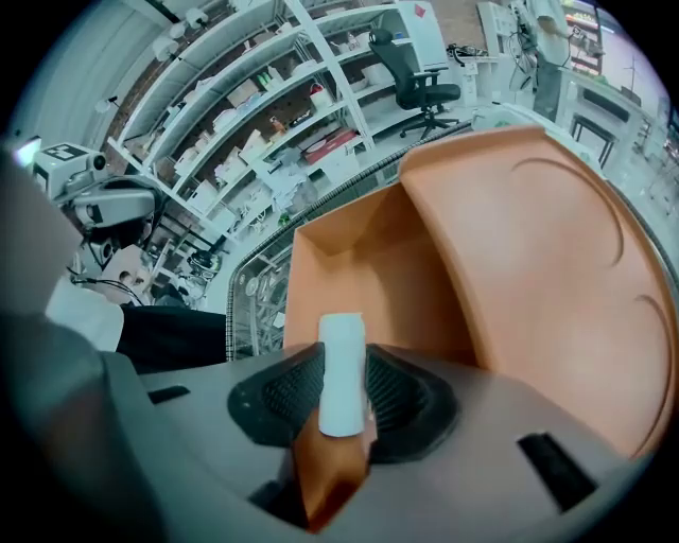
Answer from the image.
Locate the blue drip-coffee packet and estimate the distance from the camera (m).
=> I can't tell, because I don't see any blue drip-coffee packet.
